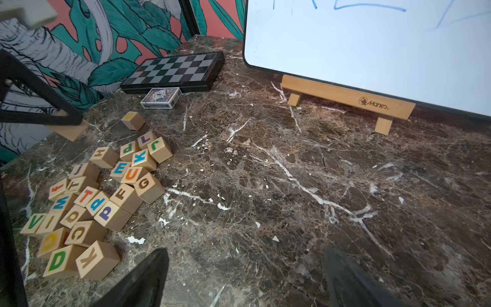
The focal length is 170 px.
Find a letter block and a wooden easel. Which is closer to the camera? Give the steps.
Letter block: pixel (98, 260), depth ≈ 21.5 cm
Wooden easel: pixel (391, 108), depth ≈ 24.2 cm
Comparison: 21.5 < 24.2
Answer: letter block
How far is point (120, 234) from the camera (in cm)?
26.3
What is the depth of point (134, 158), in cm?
31.1
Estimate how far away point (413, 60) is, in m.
0.22
